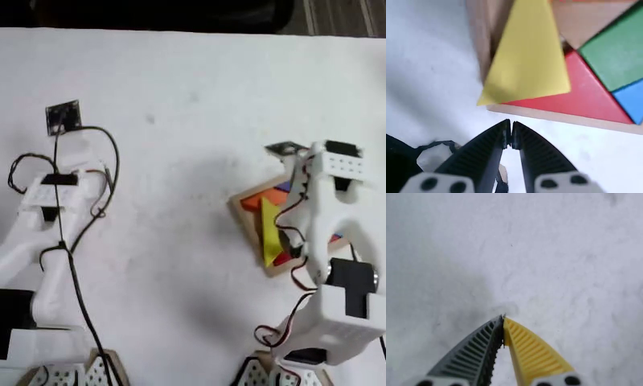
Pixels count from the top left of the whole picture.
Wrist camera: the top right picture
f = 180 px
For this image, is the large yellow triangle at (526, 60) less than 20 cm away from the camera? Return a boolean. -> True
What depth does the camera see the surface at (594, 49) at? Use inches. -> About 3.9 in.
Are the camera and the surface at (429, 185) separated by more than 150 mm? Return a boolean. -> False
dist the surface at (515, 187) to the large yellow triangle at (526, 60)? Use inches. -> About 8.3 in.
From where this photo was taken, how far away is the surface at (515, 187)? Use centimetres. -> About 25.8 cm.
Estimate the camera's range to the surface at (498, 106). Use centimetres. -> About 15.5 cm.
